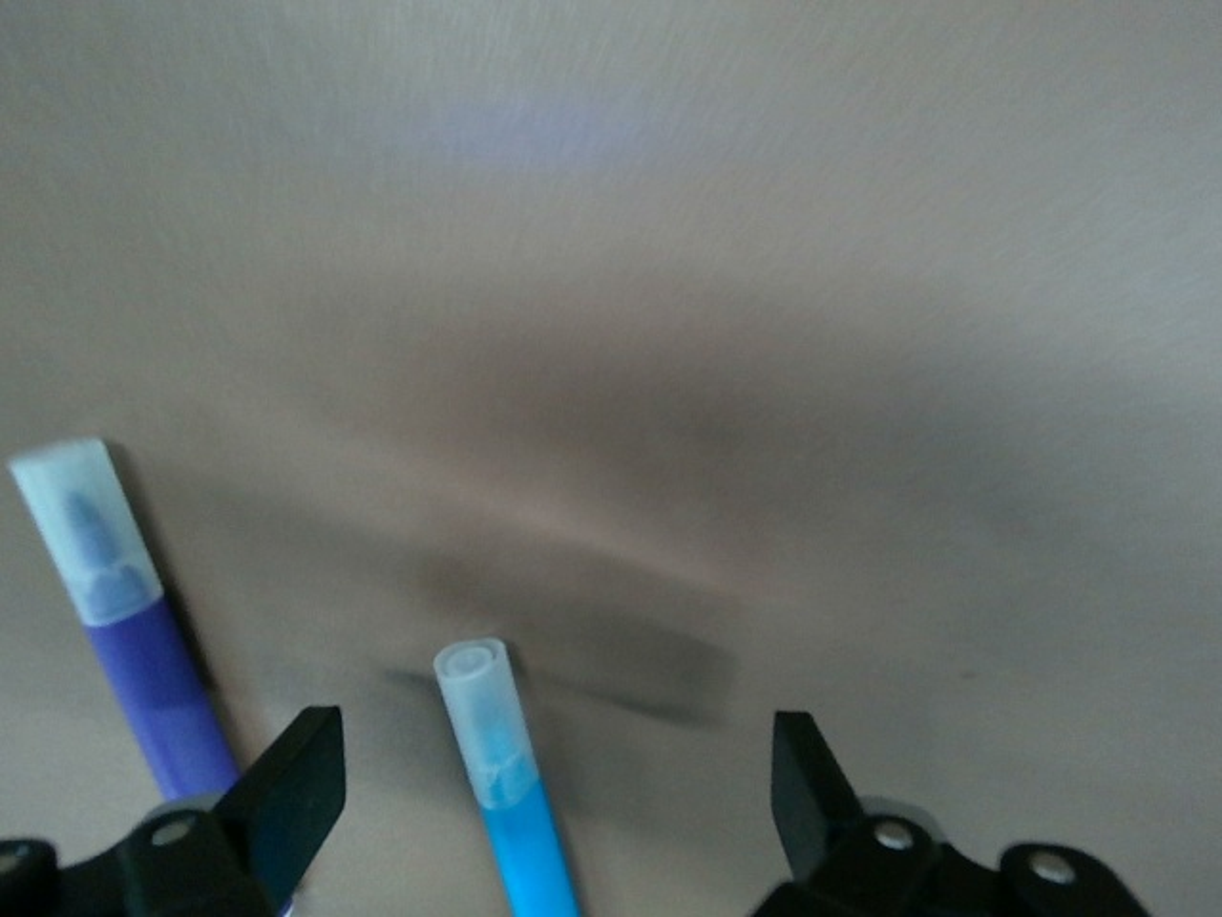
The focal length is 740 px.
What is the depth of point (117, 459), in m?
0.15
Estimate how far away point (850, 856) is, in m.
0.10
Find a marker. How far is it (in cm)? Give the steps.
Position in the image: (472, 667)
Edges: (475, 791), (537, 773)
Span in pixels = sqrt((537 - 475)^2 + (791 - 773)^2) = 65 px
True span ≈ 1.4 cm
Distance = focal length * true span / span in pixels = 740 * 1.4 / 65 = 15.9 cm
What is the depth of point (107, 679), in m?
0.17
